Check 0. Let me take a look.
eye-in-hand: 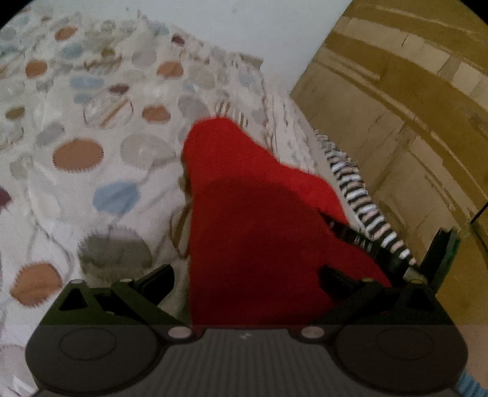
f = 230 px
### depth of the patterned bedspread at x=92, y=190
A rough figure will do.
approximately 19 cm

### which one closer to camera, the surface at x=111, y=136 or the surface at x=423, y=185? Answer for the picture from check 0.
the surface at x=111, y=136

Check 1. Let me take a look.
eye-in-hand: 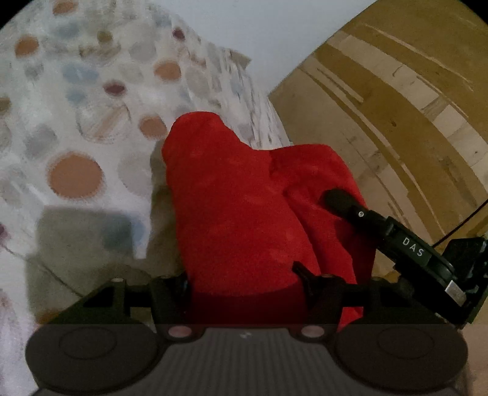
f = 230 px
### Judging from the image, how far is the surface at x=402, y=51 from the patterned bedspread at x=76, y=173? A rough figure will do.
approximately 138 cm

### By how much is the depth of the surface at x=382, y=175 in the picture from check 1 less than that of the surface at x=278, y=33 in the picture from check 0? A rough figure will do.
28 cm

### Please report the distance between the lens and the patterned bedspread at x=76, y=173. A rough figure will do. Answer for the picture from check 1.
approximately 18 cm

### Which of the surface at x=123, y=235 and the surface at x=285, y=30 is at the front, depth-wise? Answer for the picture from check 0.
the surface at x=123, y=235

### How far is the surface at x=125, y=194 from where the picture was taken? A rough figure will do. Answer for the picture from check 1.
approximately 22 cm

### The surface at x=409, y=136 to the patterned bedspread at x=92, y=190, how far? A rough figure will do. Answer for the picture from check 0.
approximately 97 cm

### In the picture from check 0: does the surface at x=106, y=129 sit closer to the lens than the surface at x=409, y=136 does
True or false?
true

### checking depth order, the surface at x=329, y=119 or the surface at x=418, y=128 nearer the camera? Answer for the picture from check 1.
the surface at x=418, y=128

